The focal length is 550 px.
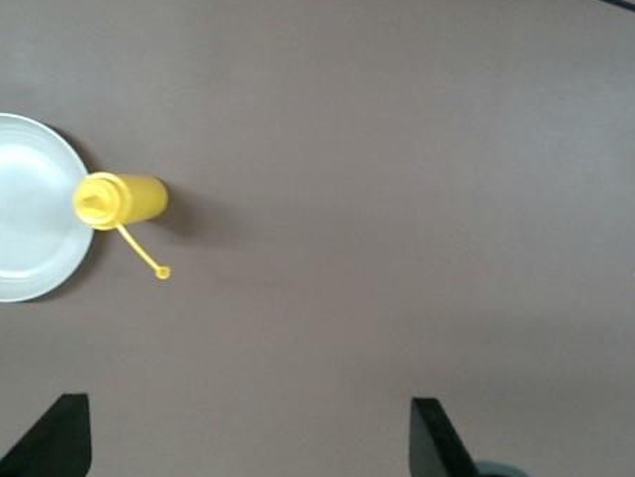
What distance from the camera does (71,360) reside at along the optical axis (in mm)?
598

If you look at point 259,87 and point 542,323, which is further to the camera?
point 542,323

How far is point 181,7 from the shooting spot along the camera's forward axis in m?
0.557

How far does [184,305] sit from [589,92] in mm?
488

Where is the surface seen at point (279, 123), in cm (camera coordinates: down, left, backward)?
(-12.2, 4.1, -57.4)

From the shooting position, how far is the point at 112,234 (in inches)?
22.94

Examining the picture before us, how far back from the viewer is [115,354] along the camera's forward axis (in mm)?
599

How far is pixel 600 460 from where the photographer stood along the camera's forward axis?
2.070ft

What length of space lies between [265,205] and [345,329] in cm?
16.0

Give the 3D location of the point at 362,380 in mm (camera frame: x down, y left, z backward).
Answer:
(154, -49, -611)

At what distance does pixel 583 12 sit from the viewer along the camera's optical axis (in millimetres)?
573

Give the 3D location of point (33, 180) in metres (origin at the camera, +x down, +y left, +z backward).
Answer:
(-0.062, 0.304, -0.565)

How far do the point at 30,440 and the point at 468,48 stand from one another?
56.0cm

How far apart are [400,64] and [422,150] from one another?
0.307ft

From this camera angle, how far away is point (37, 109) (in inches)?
22.21

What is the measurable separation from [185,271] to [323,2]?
1.052 ft

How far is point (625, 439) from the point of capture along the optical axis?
0.629 metres

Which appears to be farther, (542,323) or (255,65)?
(542,323)

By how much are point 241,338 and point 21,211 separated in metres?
0.273

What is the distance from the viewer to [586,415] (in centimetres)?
62.4

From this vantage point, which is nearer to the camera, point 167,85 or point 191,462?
point 167,85
